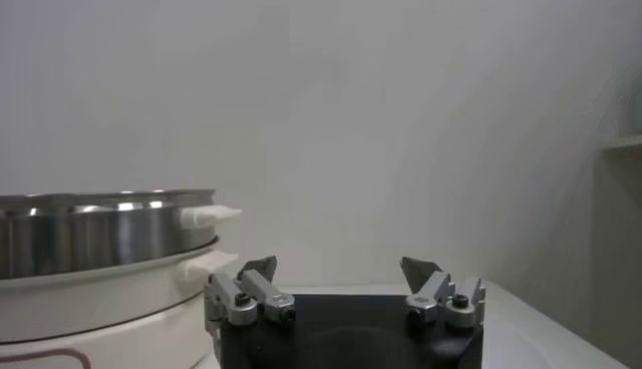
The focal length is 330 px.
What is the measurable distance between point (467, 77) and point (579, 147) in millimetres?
275

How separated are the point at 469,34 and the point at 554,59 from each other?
0.598 ft

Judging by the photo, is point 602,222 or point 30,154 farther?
point 30,154

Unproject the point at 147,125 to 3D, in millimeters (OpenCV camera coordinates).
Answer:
(-395, -134, 729)

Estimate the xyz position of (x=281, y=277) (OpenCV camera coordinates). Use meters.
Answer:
(-0.094, 0.198, 0.713)

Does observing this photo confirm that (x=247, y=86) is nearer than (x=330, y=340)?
No

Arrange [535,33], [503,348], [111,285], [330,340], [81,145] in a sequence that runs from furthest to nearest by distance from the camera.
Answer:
[81,145] > [535,33] > [503,348] > [111,285] > [330,340]

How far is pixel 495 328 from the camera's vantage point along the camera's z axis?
44.1 centimetres

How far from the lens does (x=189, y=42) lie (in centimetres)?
71.9

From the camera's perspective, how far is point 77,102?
736mm

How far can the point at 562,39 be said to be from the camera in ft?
2.222

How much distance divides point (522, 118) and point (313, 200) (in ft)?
1.545

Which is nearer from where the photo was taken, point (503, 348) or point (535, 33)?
point (503, 348)

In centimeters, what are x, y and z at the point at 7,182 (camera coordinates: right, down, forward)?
(-73.6, -0.7, 75.7)

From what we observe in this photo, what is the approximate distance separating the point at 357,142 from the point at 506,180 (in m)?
0.322

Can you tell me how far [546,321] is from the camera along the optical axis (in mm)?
483

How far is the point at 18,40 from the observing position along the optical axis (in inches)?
29.16

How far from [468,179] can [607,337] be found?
445 mm

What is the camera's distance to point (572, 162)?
0.682 m

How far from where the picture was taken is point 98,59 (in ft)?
2.397

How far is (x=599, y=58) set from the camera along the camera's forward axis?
67.6cm

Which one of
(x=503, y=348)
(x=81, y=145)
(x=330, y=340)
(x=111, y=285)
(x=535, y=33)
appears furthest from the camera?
(x=81, y=145)

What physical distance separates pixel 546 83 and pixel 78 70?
102.0 cm
